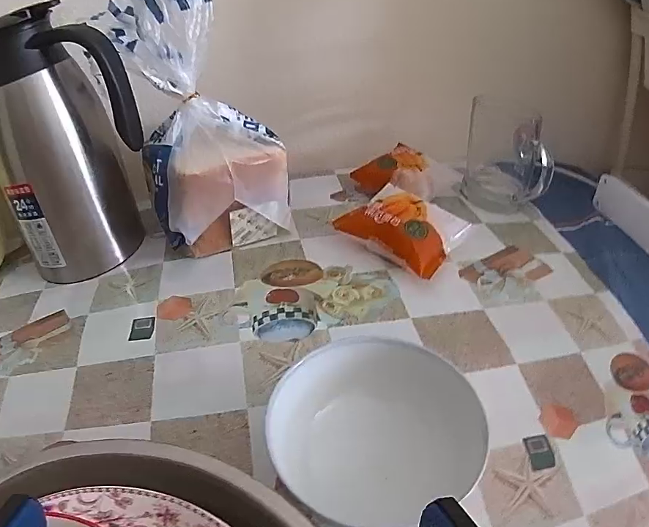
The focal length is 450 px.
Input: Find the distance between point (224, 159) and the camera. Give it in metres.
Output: roughly 0.368 m
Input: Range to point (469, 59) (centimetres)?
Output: roughly 51.8 cm
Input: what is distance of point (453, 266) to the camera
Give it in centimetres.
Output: roughly 40.5 cm
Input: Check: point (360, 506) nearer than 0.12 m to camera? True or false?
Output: false
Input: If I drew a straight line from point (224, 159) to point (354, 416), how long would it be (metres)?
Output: roughly 0.236 m
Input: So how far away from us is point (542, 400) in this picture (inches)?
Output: roughly 11.3 in
